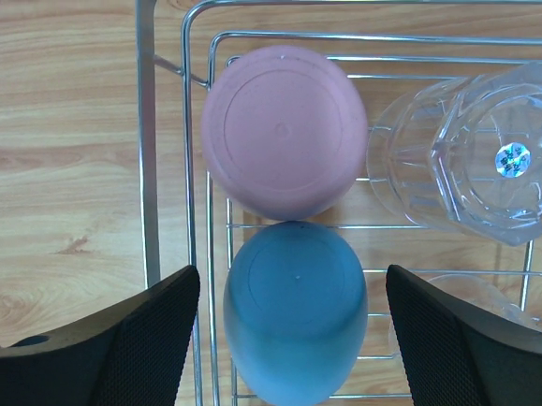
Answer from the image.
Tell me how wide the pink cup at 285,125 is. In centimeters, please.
Probably around 5.2 cm.
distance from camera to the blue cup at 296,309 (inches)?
Roughly 5.1 in from the viewpoint.
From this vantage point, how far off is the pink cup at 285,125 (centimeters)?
Depth: 11.1 cm.
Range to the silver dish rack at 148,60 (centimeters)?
About 13.0 cm.
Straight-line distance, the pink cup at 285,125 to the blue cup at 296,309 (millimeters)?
Straight line: 64 mm.
